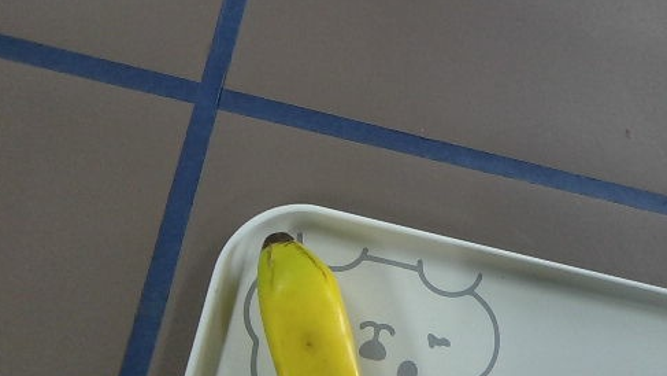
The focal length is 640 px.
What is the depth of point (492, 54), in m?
0.321
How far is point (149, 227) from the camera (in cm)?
26.2
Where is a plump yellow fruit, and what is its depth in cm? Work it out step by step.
Location: (308, 332)
Edge pixels: (276, 366), (354, 348)
Span in pixels = √((354 - 276)² + (366 - 348)²) = 80 px
Physical span ≈ 2.9 cm
Depth = focal length · physical span / span in pixels = 640 · 2.9 / 80 = 23.2 cm
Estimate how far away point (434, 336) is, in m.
0.284
